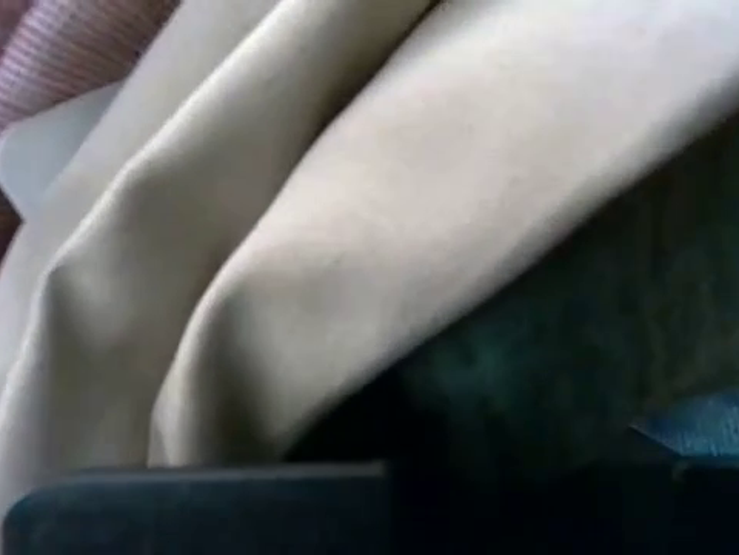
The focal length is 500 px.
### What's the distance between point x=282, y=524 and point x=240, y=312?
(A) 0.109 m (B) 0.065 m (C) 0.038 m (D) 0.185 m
C

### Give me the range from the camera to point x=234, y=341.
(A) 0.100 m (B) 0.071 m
B

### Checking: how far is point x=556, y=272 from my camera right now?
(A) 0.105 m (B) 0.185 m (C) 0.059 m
C

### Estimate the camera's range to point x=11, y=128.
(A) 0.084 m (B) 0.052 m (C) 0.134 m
C

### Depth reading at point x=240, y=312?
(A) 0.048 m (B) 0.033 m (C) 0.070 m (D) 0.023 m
C

